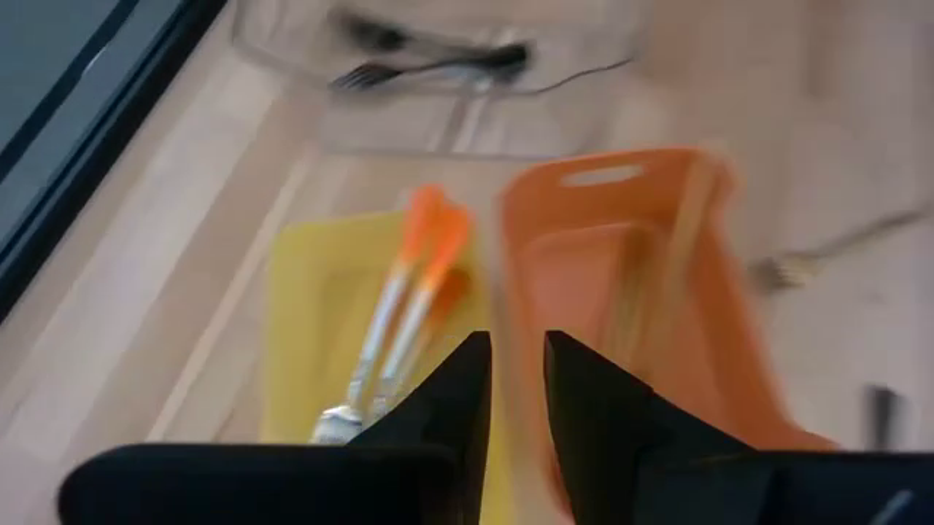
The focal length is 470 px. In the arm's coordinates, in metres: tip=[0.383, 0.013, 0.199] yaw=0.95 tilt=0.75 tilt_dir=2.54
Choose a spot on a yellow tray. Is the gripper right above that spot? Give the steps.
Yellow tray: pixel (332, 255)
Spot straight below the gripper: (495, 425)
Offset right in the picture ≈ -0.108 m
Offset up in the picture ≈ 0.107 m
Picture right, in the arm's axes = (cos(yaw), sin(yaw)) = (cos(0.95), sin(0.95)) = (0.582, 0.813)
Picture up, in the arm's axes = (-sin(yaw), cos(yaw)) = (-0.813, 0.582)
Move = offset right × picture right + offset up × picture up = -0.108 × (0.582, 0.813) + 0.107 × (-0.813, 0.582) = (-0.150, -0.026) m
Target = tip + move = (0.383, 0.013) + (-0.150, -0.026) = (0.233, -0.013) m
Length of the move = √((-0.150)² + (-0.026)²) = 0.152 m
Lined up (within 0.02 m)? 0.152 ≥ 0.02, so no
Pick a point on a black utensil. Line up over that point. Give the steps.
Black utensil: pixel (501, 64)
Spot straight below the gripper: (495, 425)
Offset right in the picture ≈ 0.011 m
Offset up in the picture ≈ 0.294 m
Picture right, in the arm's axes = (cos(yaw), sin(yaw)) = (cos(0.95), sin(0.95)) = (0.582, 0.813)
Picture up, in the arm's axes = (-sin(yaw), cos(yaw)) = (-0.813, 0.582)
Move = offset right × picture right + offset up × picture up = 0.011 × (0.582, 0.813) + 0.294 × (-0.813, 0.582) = (-0.233, 0.180) m
Target = tip + move = (0.383, 0.013) + (-0.233, 0.180) = (0.150, 0.193) m
Length of the move = √((-0.233)² + 0.180²) = 0.294 m
Lined up already (within 0.02 m)? 0.294 ≥ 0.02, so no
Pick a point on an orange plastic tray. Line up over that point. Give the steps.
Orange plastic tray: pixel (572, 216)
Spot straight below the gripper: (495, 425)
Offset right in the picture ≈ 0.058 m
Offset up in the picture ≈ 0.140 m
Picture right, in the arm's axes = (cos(yaw), sin(yaw)) = (cos(0.95), sin(0.95)) = (0.582, 0.813)
Picture up, in the arm's axes = (-sin(yaw), cos(yaw)) = (-0.813, 0.582)
Move = offset right × picture right + offset up × picture up = 0.058 × (0.582, 0.813) + 0.140 × (-0.813, 0.582) = (-0.080, 0.129) m
Target = tip + move = (0.383, 0.013) + (-0.080, 0.129) = (0.303, 0.142) m
Length of the move = √((-0.080)² + 0.129²) = 0.152 m
Lined up already (within 0.02 m)? 0.152 ≥ 0.02, so no
